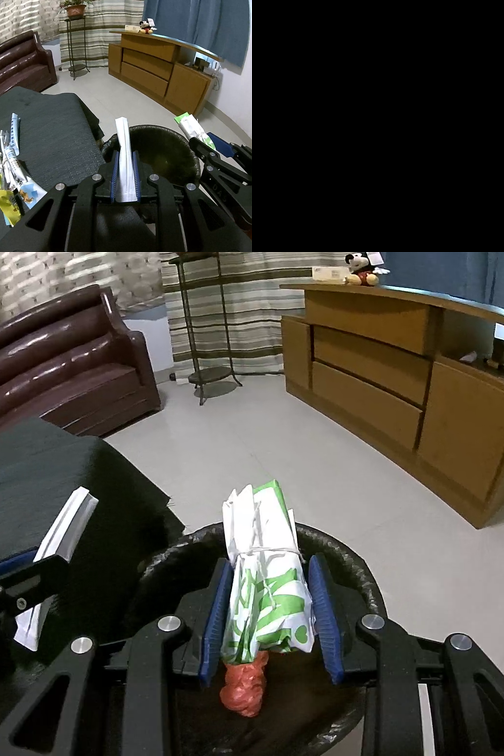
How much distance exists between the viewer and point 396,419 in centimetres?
98.8

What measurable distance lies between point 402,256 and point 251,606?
1.686m

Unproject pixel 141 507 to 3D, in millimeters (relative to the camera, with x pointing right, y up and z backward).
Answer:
(-129, -4, -333)

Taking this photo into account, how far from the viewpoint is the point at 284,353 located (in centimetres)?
152.3

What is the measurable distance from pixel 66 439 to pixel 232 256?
1847 mm

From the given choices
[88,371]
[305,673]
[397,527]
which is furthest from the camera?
[88,371]

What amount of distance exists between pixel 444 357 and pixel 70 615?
1.004m

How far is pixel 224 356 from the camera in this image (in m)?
1.883

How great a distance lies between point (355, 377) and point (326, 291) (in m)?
0.391

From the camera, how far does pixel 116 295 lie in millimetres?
1643

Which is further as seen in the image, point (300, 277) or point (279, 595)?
point (300, 277)

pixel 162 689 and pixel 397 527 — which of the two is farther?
pixel 397 527

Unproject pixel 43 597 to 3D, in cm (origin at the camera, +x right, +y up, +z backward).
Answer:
(-8.6, -3.9, -9.7)

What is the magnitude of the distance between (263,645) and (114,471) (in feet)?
0.847

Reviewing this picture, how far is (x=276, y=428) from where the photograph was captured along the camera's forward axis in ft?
4.690

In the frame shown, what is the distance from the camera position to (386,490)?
101.2cm

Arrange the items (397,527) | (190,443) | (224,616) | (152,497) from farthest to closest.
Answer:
(190,443), (397,527), (152,497), (224,616)

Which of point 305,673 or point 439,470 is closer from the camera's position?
point 305,673

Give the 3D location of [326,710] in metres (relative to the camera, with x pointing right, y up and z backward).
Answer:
(0.054, -0.158, -0.182)

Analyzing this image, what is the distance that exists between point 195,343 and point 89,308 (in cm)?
88.9

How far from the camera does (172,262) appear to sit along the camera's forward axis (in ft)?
4.165

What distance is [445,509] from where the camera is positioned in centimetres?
89.4

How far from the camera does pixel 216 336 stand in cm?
178.8
